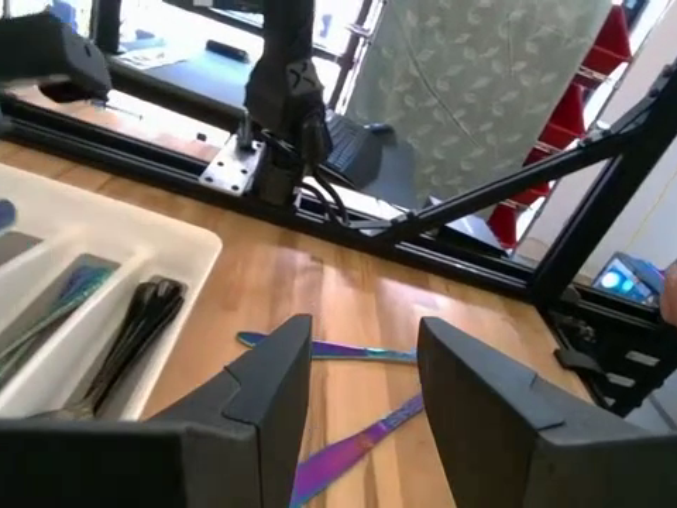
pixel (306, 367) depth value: 9.0 cm.
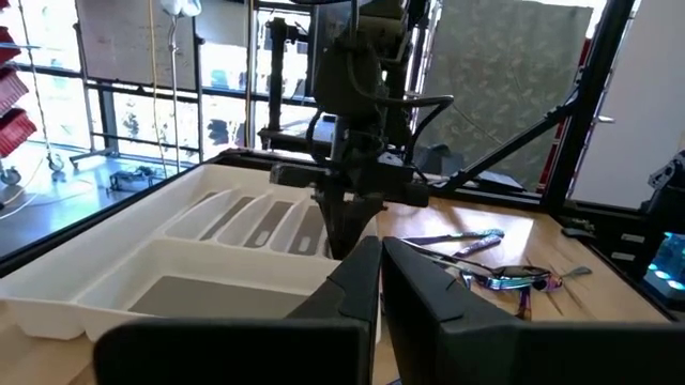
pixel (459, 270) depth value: 47.0 cm.
